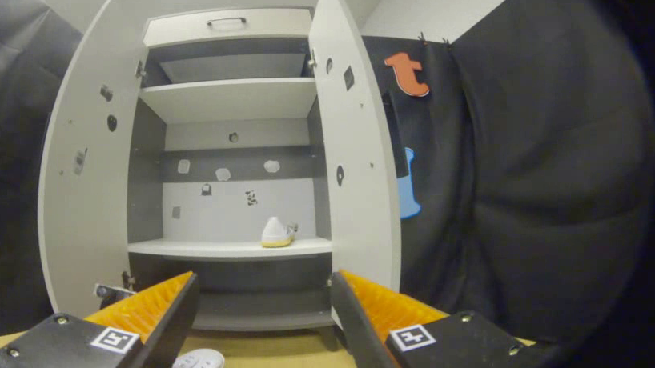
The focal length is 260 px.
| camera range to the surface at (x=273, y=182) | 819 mm |
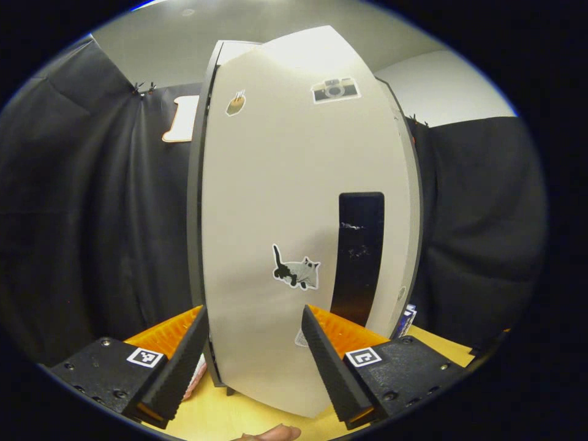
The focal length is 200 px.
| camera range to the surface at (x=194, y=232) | 246 mm |
